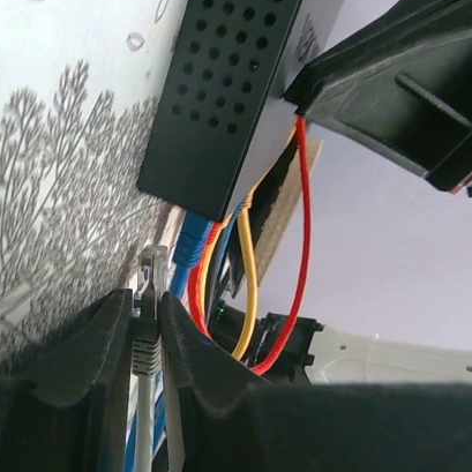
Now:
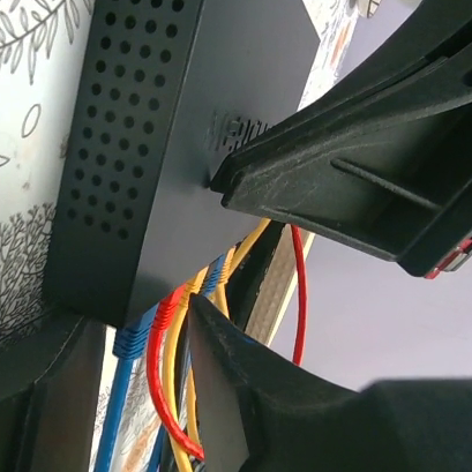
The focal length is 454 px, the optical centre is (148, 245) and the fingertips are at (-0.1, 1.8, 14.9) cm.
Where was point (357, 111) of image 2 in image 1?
[424, 25]
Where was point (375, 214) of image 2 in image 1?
[411, 132]
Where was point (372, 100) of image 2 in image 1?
[438, 15]
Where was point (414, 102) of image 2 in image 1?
out of view
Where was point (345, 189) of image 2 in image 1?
[396, 105]
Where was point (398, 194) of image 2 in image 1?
[443, 111]
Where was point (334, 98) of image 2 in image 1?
[401, 12]
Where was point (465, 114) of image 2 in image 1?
out of view
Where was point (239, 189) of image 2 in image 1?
[319, 99]
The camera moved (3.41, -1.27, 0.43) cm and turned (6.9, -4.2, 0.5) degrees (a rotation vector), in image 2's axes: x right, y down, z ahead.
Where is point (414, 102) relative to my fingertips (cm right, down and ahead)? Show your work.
Same point in image 1: out of view, so can't triangulate
Estimated depth ≈ 13.0 cm
Right of the camera = (x - centre x) · depth / focal length = (414 - 148) · 13.0 / 454 = 7.6 cm
Down from the camera = (y - centre y) · depth / focal length = (102 - 245) · 13.0 / 454 = -4.1 cm
Offset = (right, down, depth) - fingertips = (7.6, -4.1, 13.0) - (-0.1, 1.8, 14.9) = (7.7, -5.9, -1.9) cm
Between the fingers? no
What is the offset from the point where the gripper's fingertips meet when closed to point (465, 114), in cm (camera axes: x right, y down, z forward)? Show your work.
Same point in image 1: out of view, so can't triangulate
Estimated depth ≈ 14.7 cm
Right of the camera = (x - centre x) · depth / focal length = (465 - 148) · 14.7 / 454 = 10.3 cm
Down from the camera = (y - centre y) · depth / focal length = (114 - 245) · 14.7 / 454 = -4.2 cm
Offset = (right, down, depth) - fingertips = (10.3, -4.2, 14.7) - (-0.1, 1.8, 14.9) = (10.4, -6.0, -0.2) cm
Between the fingers? no
